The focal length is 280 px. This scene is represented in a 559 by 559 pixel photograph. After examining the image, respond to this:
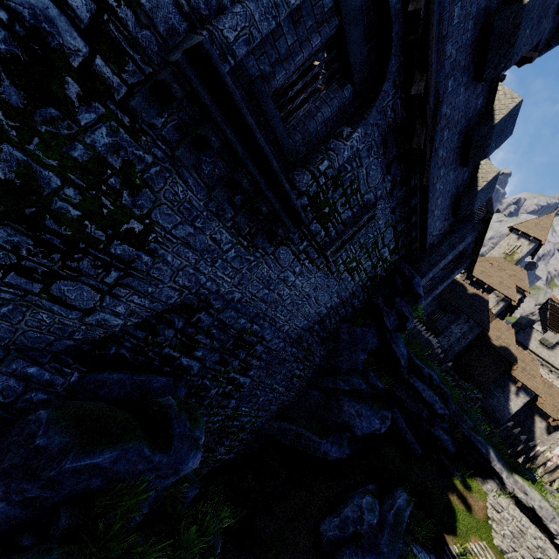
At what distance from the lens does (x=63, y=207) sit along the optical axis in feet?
14.5

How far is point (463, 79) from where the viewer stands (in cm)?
722

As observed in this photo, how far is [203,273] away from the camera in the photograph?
22.6ft

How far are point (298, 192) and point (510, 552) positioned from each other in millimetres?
23375

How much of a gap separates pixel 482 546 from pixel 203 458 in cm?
1650

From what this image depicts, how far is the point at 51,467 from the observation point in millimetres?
4637

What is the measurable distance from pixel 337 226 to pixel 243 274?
338 centimetres

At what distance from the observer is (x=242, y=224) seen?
6.27m

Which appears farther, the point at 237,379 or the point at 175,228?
the point at 237,379

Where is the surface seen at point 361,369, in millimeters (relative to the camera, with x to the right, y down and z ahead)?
(4412, 4884, 15102)

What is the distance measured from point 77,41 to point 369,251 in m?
9.82

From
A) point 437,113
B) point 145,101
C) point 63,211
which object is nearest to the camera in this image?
point 145,101

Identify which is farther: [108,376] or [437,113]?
[437,113]

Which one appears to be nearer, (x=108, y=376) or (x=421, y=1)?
(x=421, y=1)

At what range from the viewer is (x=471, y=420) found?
1842cm

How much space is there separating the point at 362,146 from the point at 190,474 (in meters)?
12.0

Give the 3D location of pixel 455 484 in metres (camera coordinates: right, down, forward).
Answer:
(10.84, 12.62, 17.22)

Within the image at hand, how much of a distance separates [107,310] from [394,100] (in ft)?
27.2

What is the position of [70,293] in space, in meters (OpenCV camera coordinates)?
(-3.98, 0.27, 5.32)

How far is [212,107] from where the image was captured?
4262 millimetres

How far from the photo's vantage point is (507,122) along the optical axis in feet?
29.0

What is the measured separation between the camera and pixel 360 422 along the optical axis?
46.6 ft

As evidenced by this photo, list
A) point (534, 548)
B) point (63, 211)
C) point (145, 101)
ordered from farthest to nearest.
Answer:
1. point (534, 548)
2. point (63, 211)
3. point (145, 101)
